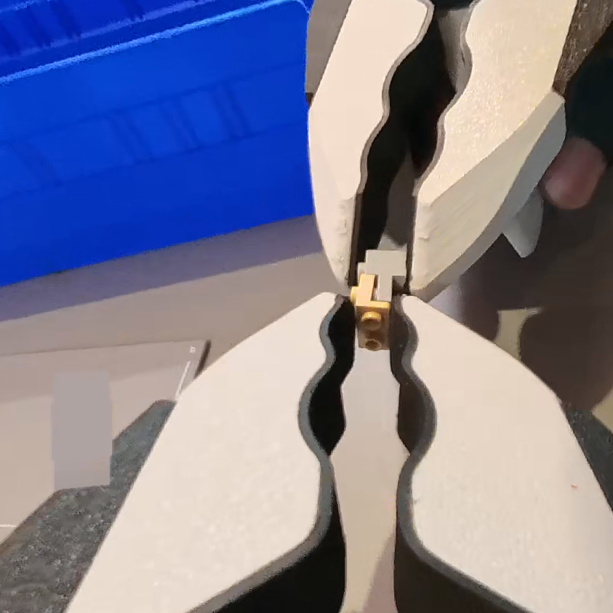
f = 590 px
From where the picture was taken, the small tan plastic brick at pixel column 371, row 321 is about 13.1 cm away.
The 3D distance between the small tan plastic brick at pixel column 371, row 321 and the surface at column 561, row 486 comes to 6.4 cm.
The range from the camera to the surface at column 199, row 492 is 7.8 cm.
The distance between the lens and the surface at column 293, row 355 is 10.5 cm.
The surface at column 15, row 91 is at a depth of 25.4 cm.
From the surface at column 293, row 355 to the surface at column 351, row 412 it is 11.5 cm.
Between the surface at column 79, row 135 and the surface at column 561, row 486, the one more in the foreground is the surface at column 561, row 486.
The distance between the lens and the surface at column 513, row 315 is 22.1 cm.
